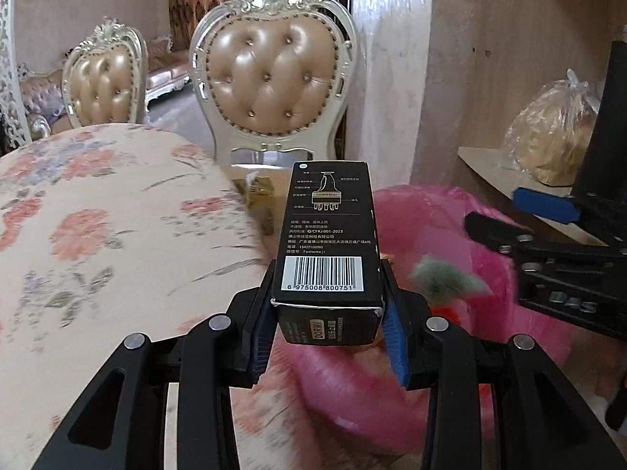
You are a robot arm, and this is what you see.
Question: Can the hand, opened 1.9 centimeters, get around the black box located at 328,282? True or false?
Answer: False

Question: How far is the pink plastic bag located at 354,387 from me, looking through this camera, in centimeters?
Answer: 12.6 centimeters

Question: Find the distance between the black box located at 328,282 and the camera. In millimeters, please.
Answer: 95 millimeters

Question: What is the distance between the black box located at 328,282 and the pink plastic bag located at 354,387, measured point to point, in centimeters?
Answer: 7.6 centimeters

